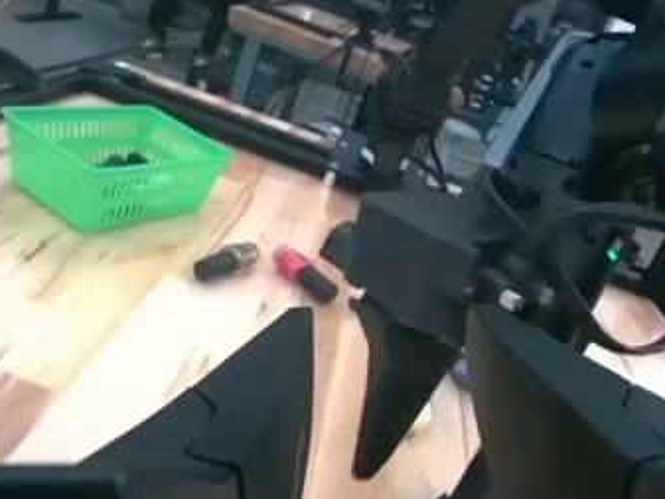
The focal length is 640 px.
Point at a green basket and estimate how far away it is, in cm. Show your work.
Pixel: (105, 198)
Endpoints: (12, 169), (221, 169)
Span in pixels = 221 − 12 = 209 px
Physical span ≈ 15.9 cm
Distance from the camera = focal length × physical span / span in pixels = 640 × 15.9 / 209 = 48.7 cm
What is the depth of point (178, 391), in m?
0.352
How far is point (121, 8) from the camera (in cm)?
436.4
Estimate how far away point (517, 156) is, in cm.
25.7
